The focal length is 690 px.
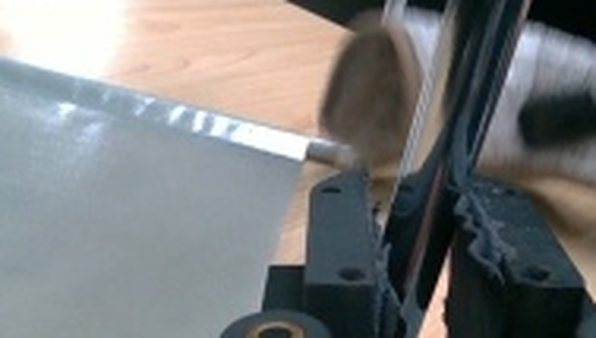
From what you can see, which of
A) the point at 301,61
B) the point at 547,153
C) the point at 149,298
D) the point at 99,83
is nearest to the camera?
the point at 149,298

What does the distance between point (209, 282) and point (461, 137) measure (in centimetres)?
18.8

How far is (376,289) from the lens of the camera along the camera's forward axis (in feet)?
0.264

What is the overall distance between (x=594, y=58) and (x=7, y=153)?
0.275 metres

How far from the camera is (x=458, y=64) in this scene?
0.087 meters

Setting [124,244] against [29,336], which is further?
[124,244]

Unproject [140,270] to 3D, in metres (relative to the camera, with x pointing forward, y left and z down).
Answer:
(0.262, 0.059, 0.039)

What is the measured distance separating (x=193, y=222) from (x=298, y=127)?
0.425 ft

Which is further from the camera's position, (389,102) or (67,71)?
(67,71)

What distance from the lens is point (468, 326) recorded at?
0.088 m

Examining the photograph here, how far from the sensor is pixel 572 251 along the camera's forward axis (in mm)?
347

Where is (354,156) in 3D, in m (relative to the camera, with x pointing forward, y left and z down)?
(0.369, -0.031, -0.006)

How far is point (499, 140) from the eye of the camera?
33.7cm

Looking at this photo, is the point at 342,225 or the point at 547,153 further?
the point at 547,153

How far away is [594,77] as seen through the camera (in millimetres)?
314

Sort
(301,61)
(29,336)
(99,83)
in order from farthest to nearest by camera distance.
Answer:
(301,61)
(99,83)
(29,336)

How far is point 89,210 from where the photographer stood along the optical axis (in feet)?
0.954

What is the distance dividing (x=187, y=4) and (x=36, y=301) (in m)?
0.394

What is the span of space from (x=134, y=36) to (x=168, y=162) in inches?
7.14

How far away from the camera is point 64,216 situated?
28.4 cm

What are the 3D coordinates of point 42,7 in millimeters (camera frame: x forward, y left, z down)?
(502, 178, -112)

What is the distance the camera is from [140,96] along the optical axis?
391mm
